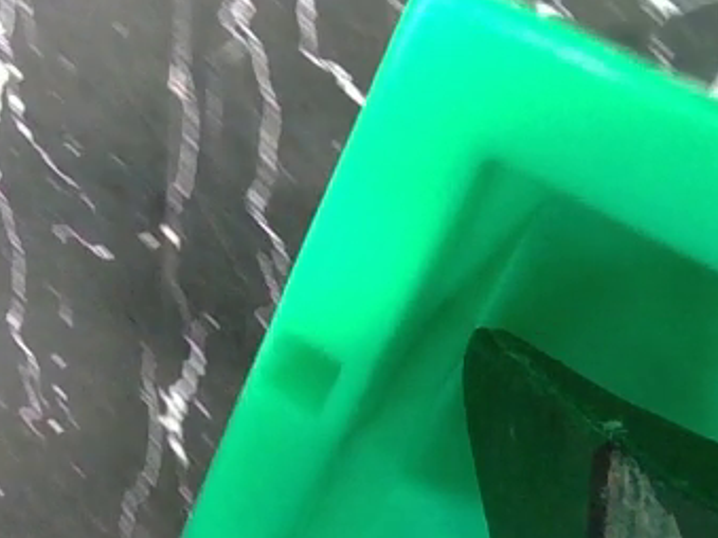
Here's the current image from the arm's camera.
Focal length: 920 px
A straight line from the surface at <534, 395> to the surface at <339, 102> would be 6 centimeters long.
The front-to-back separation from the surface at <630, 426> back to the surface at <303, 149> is 6 centimeters.
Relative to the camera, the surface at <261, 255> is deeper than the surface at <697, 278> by 3 centimeters.
